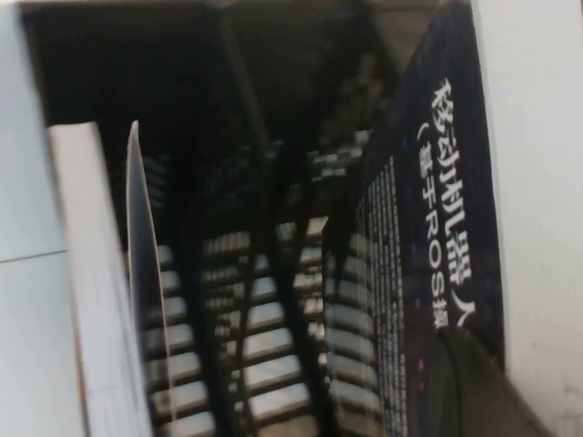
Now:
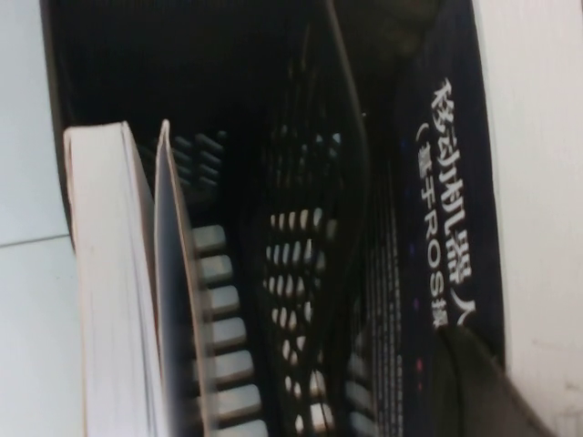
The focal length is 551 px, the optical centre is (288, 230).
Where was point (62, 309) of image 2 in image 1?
[14, 326]
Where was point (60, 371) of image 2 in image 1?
[13, 380]
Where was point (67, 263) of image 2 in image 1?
[18, 285]
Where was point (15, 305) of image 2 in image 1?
out of view
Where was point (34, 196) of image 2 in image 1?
out of view
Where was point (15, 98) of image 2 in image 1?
out of view
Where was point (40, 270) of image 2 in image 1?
out of view
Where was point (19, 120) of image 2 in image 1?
out of view
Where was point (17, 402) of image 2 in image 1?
out of view
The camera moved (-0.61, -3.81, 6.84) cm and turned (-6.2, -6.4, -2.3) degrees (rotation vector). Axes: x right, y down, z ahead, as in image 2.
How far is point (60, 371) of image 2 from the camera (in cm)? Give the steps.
Match in image 1: (13, 380)
Lens distortion: small
Without the rotation = (13, 380) rotated by (6.2, 6.4, 2.3) degrees = (87, 303)
Shift in y = 303 − 371 = -68 px
Pixels from centre = 303 − 230 = 73 px
Depth = (focal length × move down − pixels from centre × move ahead) / shift = (551 × (-3.81) − 73 × 6.84) / (-68) = (-2099.31 − 499.32) / (-68) = -2598.63 / (-68) = 38.2 cm
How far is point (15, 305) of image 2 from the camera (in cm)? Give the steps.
Match in image 1: out of view, so can't triangulate
Depth by eye ≈ 38.7 cm
